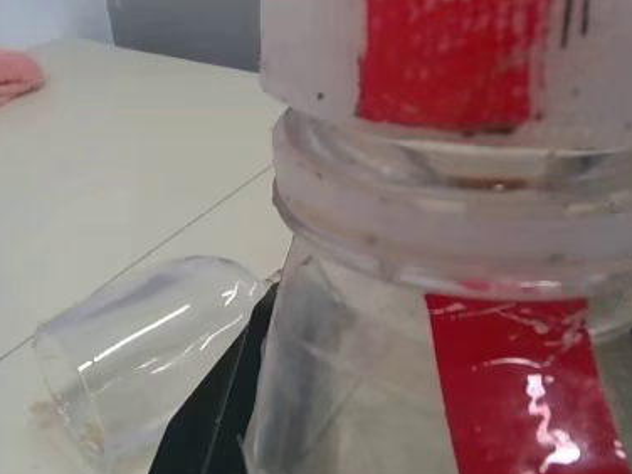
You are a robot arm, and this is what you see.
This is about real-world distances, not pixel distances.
**Point (x=493, y=301) to point (x=236, y=466), how far?**
around 2.9 cm

**Need to know if point (x=113, y=7) is further from the camera than point (x=49, y=397). Answer yes or no.**
yes

**how far away is point (x=236, y=466) from the camera in this shot**
around 6.4 cm

**Point (x=493, y=301) or point (x=0, y=345): which one is nearer the camera?**
point (x=493, y=301)

**Length of the straight line joining point (x=0, y=345) and point (x=49, y=397)?**
around 5.4 cm

**Where along the depth axis is point (x=459, y=54), counting from the camera?**
around 6.0 cm

